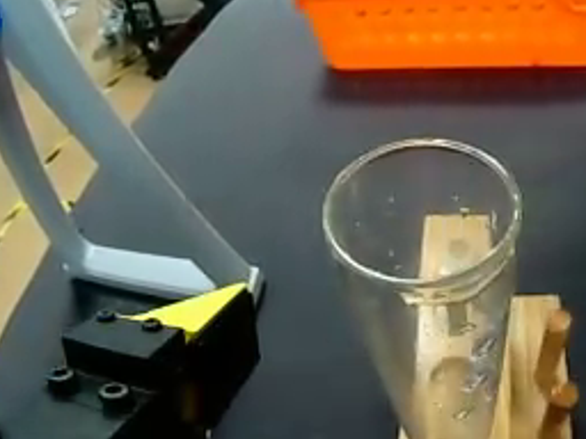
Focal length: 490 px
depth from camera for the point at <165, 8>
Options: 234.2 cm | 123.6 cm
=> 234.2 cm
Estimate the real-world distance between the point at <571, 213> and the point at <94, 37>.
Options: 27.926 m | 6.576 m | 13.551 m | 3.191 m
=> 3.191 m
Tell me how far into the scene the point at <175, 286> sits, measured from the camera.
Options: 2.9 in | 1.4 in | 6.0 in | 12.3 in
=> 12.3 in
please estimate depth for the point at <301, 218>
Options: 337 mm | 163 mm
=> 337 mm
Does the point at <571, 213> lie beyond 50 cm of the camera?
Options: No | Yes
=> No
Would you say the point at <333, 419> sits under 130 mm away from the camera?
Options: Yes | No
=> No
